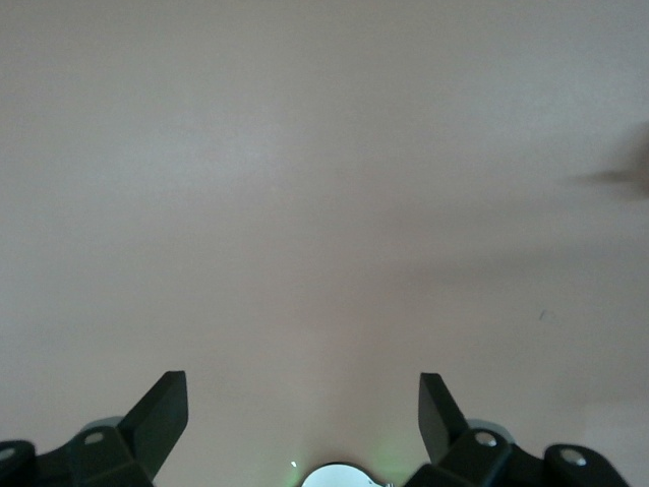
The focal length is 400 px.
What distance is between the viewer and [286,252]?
66.1cm

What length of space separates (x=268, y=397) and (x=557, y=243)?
22.09 inches

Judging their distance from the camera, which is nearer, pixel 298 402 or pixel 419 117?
pixel 419 117

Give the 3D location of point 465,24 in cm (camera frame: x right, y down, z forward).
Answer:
(21.1, -32.8, 58.7)

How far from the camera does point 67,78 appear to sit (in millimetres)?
630

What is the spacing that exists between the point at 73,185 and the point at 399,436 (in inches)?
28.20

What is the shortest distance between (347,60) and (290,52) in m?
0.089

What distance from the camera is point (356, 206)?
64.2 cm

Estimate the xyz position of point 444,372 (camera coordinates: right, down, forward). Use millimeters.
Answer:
(209, 226, 683)

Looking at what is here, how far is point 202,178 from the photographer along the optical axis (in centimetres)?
64.7

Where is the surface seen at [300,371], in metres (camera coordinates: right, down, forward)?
(-0.042, 0.227, 0.696)

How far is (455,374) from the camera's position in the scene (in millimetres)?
682

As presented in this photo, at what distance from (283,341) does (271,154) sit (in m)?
0.319

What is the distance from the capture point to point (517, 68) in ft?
1.948

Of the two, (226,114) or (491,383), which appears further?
(491,383)

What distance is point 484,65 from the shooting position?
23.44 inches

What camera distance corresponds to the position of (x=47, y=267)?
0.687 m

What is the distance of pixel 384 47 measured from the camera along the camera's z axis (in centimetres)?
59.9

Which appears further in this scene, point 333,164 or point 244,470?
point 244,470

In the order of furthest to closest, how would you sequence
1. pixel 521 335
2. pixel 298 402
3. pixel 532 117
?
1. pixel 298 402
2. pixel 521 335
3. pixel 532 117

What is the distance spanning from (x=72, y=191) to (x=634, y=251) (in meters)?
0.932

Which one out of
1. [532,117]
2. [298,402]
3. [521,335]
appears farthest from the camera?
[298,402]

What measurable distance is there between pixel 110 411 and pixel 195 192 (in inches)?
17.56
